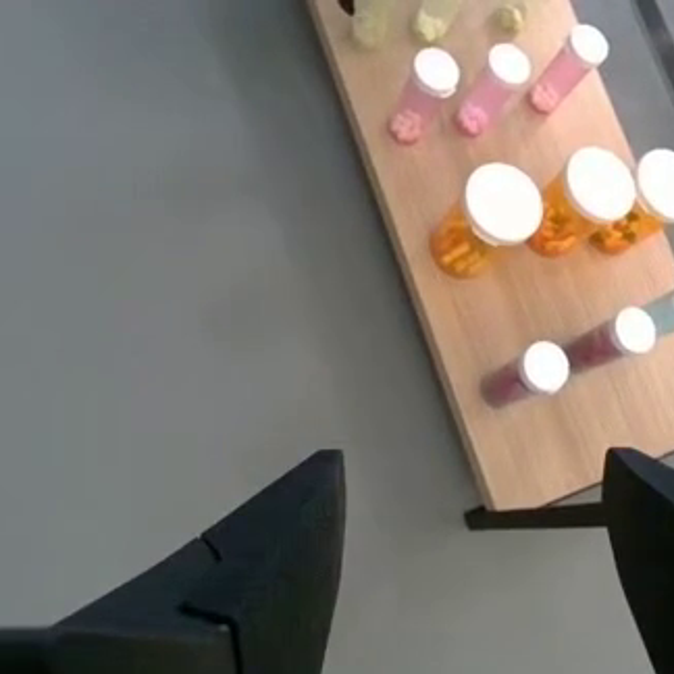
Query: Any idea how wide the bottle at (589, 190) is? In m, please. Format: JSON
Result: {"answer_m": 0.036}
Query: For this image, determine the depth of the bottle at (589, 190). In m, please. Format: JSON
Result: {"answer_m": 0.372}
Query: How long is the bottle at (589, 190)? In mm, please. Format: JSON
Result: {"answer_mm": 73}
